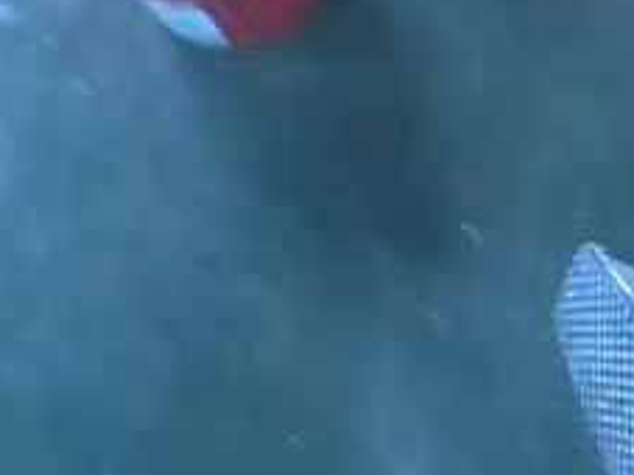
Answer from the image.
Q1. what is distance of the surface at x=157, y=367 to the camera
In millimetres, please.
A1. The surface at x=157, y=367 sits about 266 millimetres away.

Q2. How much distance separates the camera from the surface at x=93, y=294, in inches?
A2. The surface at x=93, y=294 sits about 10.6 inches away.

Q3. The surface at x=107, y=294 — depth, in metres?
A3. 0.268 metres from the camera.

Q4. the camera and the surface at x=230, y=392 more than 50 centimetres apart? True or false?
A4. False.

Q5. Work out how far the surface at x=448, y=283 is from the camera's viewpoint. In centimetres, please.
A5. 25.9 centimetres, roughly.

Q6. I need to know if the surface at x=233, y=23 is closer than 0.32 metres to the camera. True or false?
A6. True.

